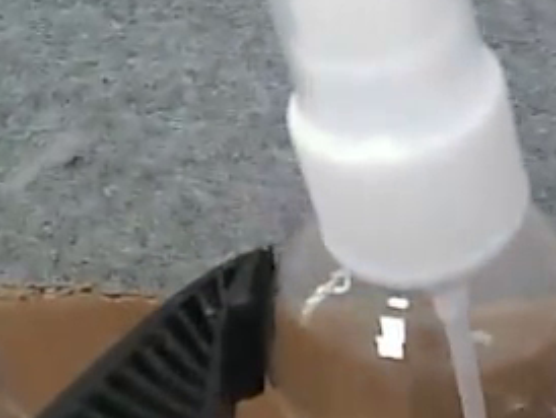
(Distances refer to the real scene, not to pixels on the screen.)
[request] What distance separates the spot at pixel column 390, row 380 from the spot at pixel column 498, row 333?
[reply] It's about 0.6 in.
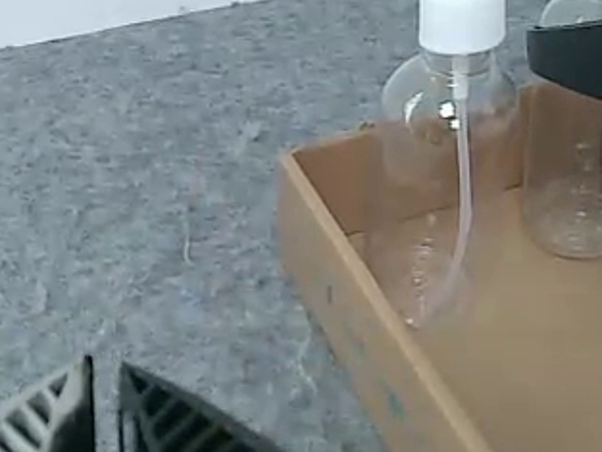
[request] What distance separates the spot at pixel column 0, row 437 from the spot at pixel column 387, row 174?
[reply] It's about 7.7 in.
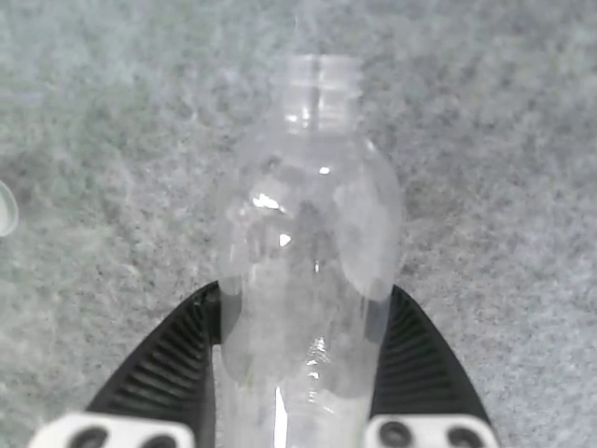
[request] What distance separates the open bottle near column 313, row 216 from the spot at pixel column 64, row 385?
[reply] It's about 4.5 in.
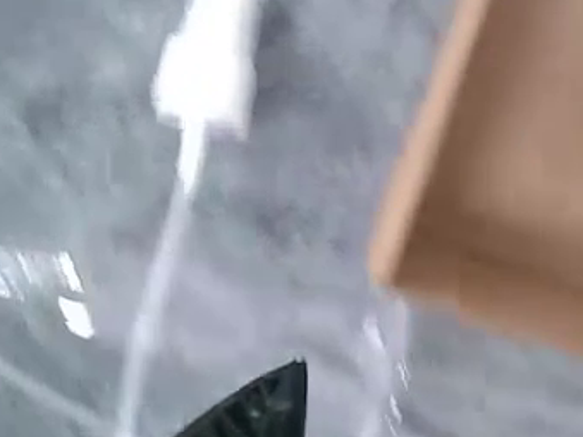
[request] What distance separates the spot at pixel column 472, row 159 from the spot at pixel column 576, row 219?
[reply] It's about 1.4 in.
